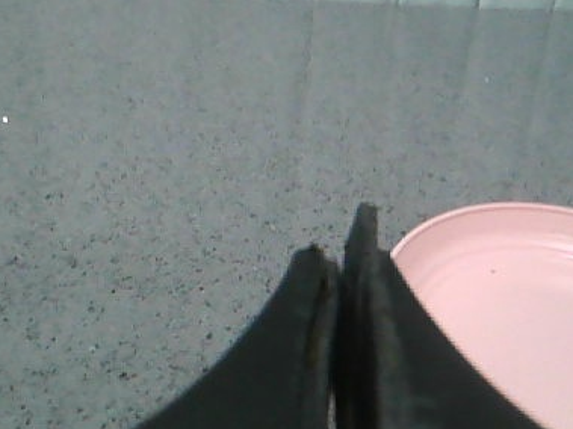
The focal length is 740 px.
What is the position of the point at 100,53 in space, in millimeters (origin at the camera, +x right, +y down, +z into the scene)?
(-148, -129, 599)

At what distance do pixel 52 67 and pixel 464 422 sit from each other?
55.1 centimetres

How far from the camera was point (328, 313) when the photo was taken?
0.351 feet

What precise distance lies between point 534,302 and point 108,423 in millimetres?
208

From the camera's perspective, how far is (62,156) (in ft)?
1.531

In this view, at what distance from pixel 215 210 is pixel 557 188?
223 millimetres

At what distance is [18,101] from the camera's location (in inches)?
20.48

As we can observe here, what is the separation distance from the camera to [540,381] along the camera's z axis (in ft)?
1.086

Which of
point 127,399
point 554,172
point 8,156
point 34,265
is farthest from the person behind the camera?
point 554,172

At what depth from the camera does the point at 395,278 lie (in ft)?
0.347

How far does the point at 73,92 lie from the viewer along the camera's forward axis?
537mm

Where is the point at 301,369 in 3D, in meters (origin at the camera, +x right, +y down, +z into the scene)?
(0.002, 0.017, 0.083)

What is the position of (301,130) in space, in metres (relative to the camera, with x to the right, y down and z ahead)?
(0.010, -0.059, 0.518)

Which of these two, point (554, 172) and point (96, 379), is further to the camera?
point (554, 172)

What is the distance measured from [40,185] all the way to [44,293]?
0.096 metres

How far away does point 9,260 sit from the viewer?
0.381m

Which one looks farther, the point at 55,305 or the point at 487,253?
the point at 487,253

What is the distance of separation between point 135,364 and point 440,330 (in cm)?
25.6

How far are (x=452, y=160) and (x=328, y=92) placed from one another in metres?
0.126

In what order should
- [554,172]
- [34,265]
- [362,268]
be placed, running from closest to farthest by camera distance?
[362,268] < [34,265] < [554,172]

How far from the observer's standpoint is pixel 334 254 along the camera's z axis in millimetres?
401

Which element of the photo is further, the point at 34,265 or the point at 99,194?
the point at 99,194

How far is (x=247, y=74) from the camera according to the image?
58.8 centimetres
